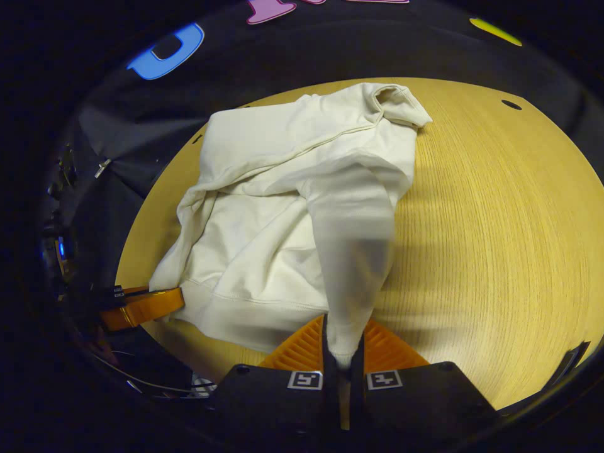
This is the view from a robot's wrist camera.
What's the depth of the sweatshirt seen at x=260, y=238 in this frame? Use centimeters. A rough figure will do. 19 centimeters.
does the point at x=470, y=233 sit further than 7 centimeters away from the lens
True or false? True.
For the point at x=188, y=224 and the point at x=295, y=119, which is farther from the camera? The point at x=295, y=119.
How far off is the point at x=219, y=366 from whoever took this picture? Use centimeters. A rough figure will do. 16 centimeters.
